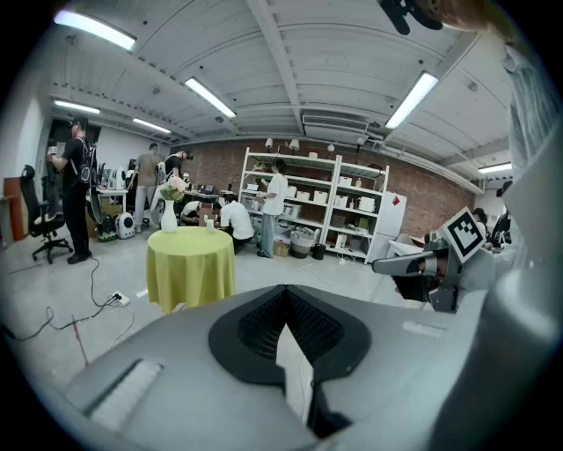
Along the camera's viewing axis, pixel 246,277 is 145 cm out.
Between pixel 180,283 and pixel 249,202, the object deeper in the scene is pixel 249,202.
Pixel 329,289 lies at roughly 147 cm from the camera.
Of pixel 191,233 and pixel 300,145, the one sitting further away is pixel 300,145.
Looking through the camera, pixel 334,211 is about 283 cm away.
